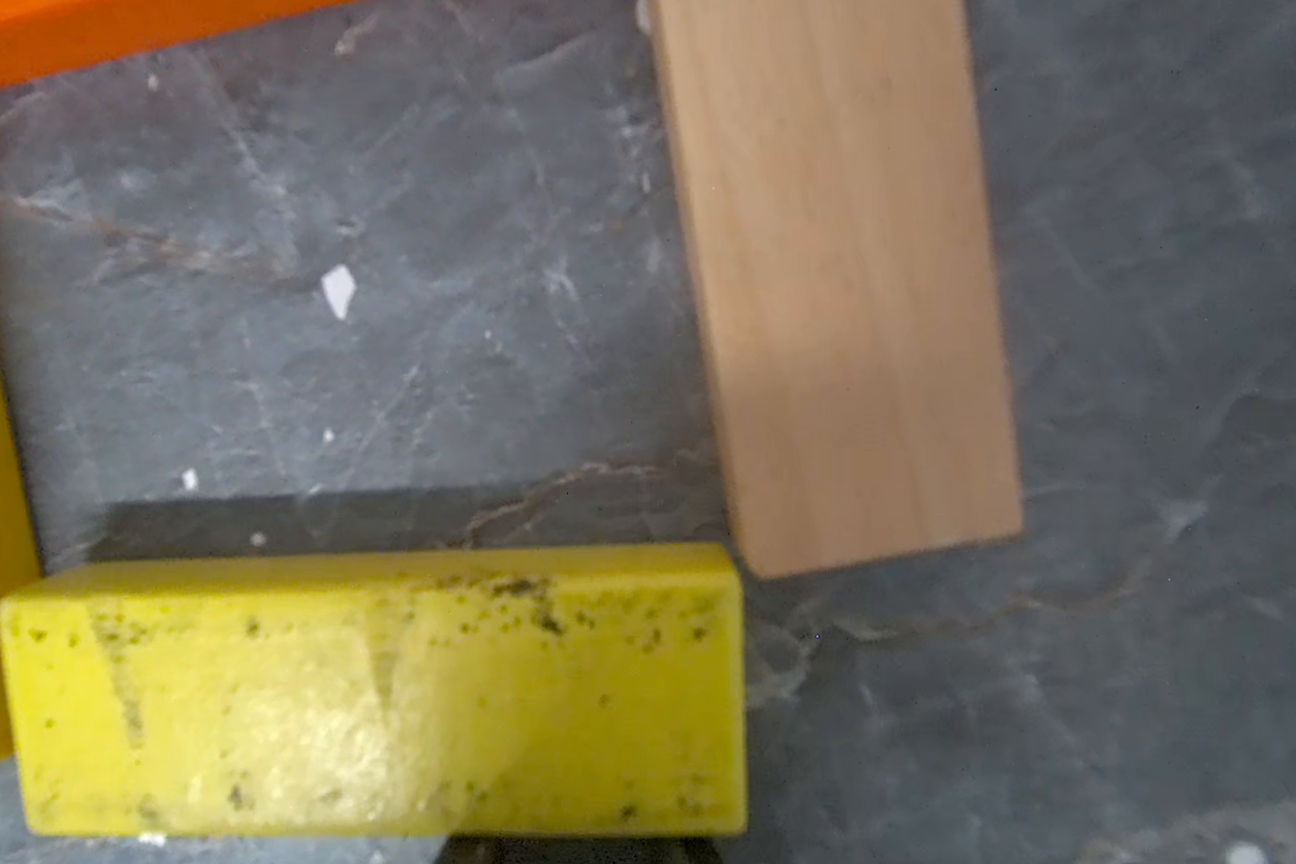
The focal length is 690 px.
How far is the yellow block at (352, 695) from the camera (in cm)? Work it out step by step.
True size ~ 8.7 cm
Opposite edges: (7, 703), (744, 688)
Apparent size = sqrt((744 - 7)**2 + (703 - 688)**2) = 737 px
Distance = focal length * true size / apparent size = 690 * 8.7 / 737 = 8.1 cm
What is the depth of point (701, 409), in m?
0.090
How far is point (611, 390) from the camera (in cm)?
9.0
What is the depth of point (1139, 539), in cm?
8.8
